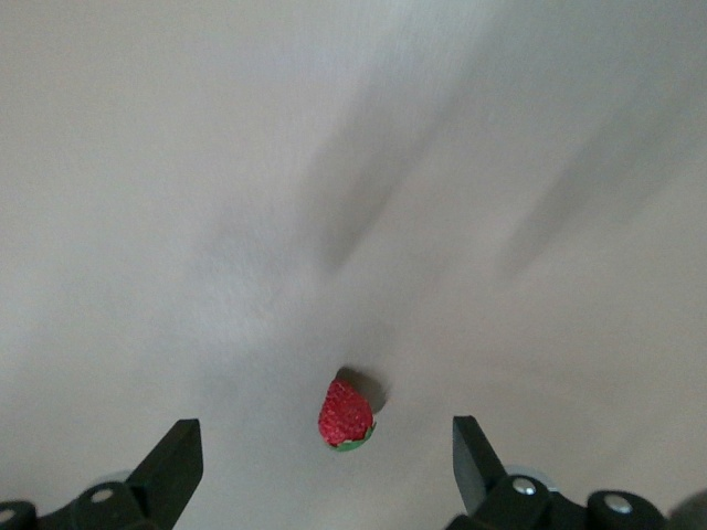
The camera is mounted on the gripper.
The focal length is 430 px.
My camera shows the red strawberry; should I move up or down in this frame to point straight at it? down
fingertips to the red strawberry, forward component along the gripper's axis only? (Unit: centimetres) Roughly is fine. roughly 5cm
